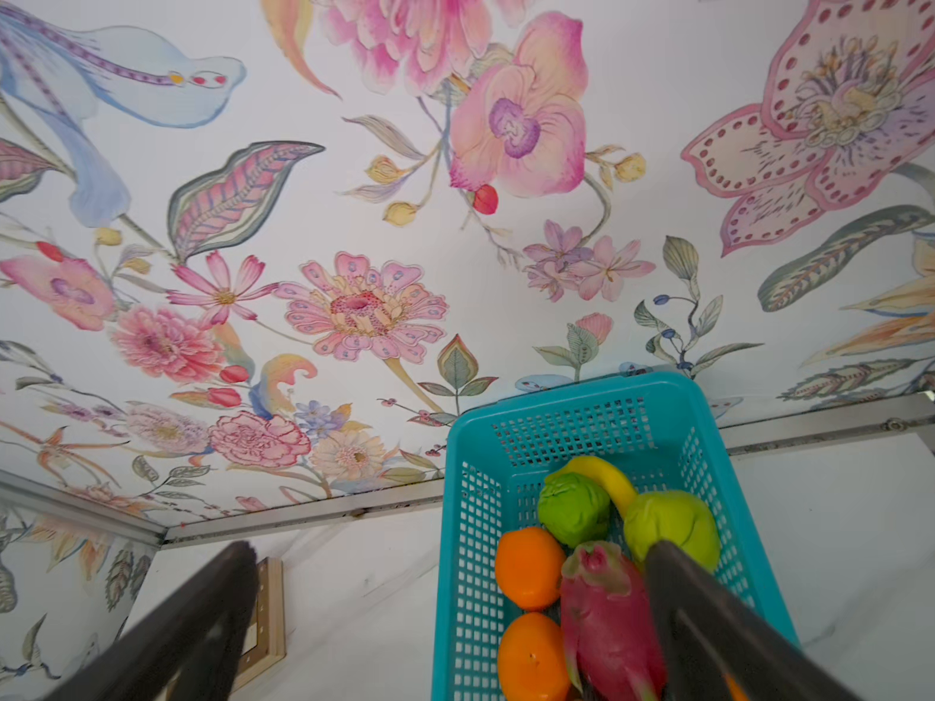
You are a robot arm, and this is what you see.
true width of the green fruit near (573, 512):
2.7 inches
the yellow-green fruit near (671, 517)–the green fruit near (573, 512) distance:
3.6 inches
